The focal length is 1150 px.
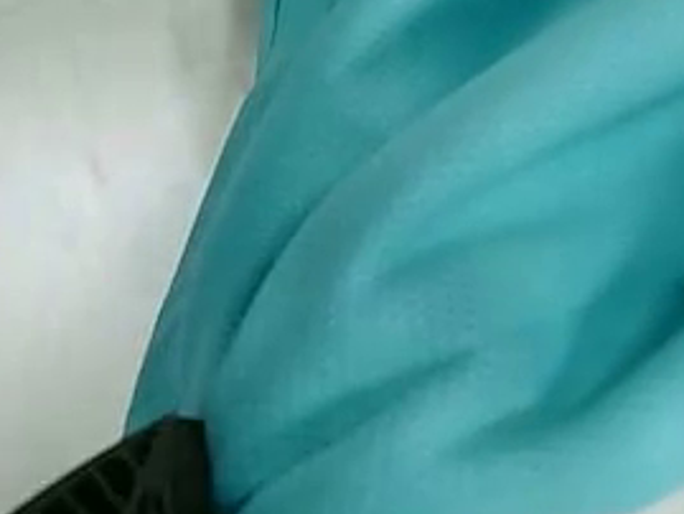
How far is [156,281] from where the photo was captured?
0.26 m

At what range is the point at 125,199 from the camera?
0.26 meters

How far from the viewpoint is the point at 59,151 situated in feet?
0.85

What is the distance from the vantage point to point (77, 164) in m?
0.26

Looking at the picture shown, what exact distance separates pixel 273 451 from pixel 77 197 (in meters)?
0.15

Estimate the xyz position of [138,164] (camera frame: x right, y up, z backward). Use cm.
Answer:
(-4.6, 2.1, -25.9)

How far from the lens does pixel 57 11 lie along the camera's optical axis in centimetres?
25.4

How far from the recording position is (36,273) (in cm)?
26.6

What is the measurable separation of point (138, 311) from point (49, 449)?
0.04m

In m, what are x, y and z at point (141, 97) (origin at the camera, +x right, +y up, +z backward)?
(-0.045, 0.036, -0.256)

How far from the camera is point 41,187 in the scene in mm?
262

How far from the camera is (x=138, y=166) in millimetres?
259

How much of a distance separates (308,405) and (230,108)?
0.446 ft
